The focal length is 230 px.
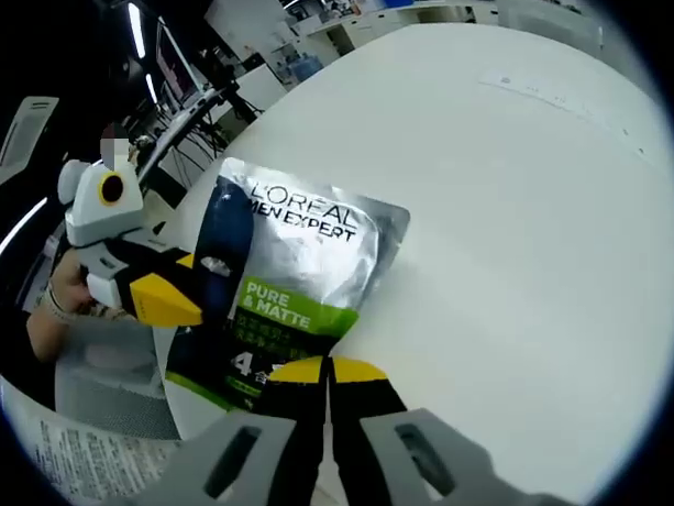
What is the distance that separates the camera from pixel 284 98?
45.0 centimetres

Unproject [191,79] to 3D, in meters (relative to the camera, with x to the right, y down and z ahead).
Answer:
(-0.295, -0.359, 0.303)

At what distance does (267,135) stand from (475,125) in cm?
32.9

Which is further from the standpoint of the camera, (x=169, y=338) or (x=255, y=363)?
(x=169, y=338)

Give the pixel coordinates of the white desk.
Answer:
(530, 210)

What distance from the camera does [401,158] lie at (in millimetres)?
190

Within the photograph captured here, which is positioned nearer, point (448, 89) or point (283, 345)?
point (283, 345)

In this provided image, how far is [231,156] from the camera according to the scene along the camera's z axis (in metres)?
0.396

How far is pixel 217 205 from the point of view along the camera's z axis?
0.103m

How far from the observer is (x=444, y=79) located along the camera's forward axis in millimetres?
229

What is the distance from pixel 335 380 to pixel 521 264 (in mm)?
124

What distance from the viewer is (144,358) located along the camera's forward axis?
23.3 cm

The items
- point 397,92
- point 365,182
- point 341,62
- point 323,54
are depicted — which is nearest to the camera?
point 365,182

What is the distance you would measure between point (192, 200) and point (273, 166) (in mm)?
224

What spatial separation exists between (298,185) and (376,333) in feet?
0.310

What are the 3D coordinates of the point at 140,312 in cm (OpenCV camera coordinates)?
(-11.4, 3.5, 9.5)

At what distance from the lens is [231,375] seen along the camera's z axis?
0.344 ft

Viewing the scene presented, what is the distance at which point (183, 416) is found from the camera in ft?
0.522
